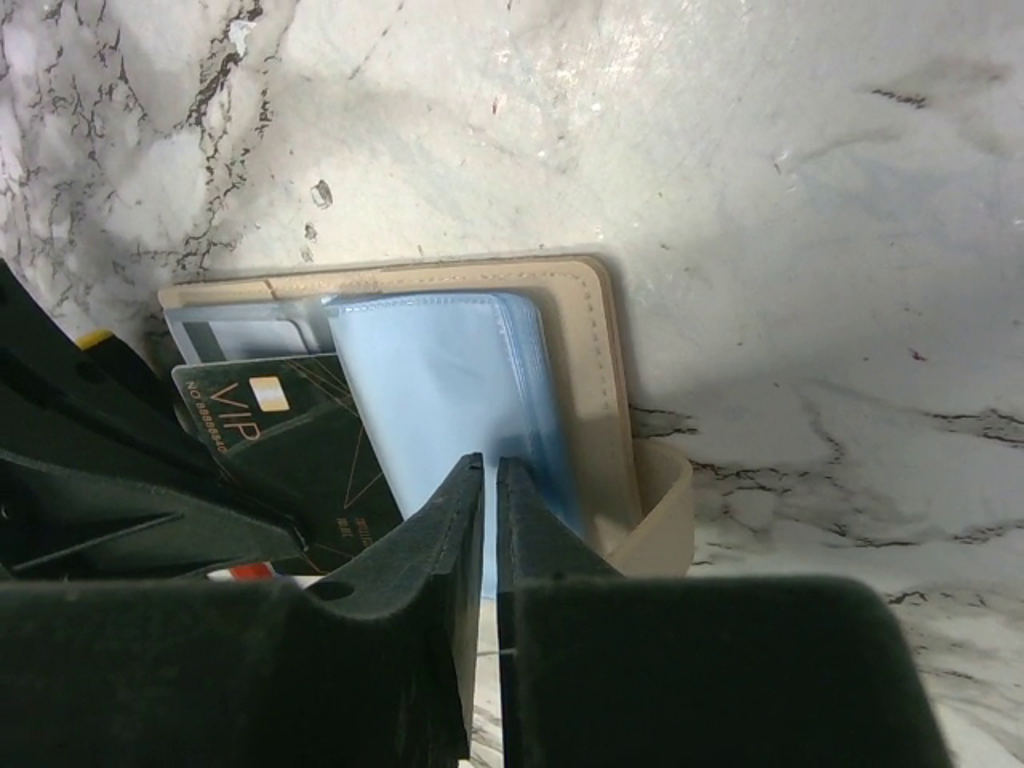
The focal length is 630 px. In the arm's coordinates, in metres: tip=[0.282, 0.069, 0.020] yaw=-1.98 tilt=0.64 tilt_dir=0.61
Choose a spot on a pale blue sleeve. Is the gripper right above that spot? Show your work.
Pale blue sleeve: at (440, 378)
Spot straight below the gripper: (500, 463)
Gap right in the image ≈ -0.016 m
Gap up in the image ≈ 0.019 m
Image right, in the arm's axes = (cos(yaw), sin(yaw)) = (cos(-1.98), sin(-1.98)) = (-0.398, -0.917)
Image up, in the arm's axes = (-sin(yaw), cos(yaw)) = (0.917, -0.398)
Move = gap right × image right + gap up × image up = -0.016 × (-0.398, -0.917) + 0.019 × (0.917, -0.398) = (0.024, 0.007) m
Goal = tip + move = (0.282, 0.069) + (0.024, 0.007) = (0.306, 0.076) m
Length of the move = √(0.024² + 0.007²) = 0.025 m
Lined up (within 0.02 m)? 0.025 ≥ 0.02, so no
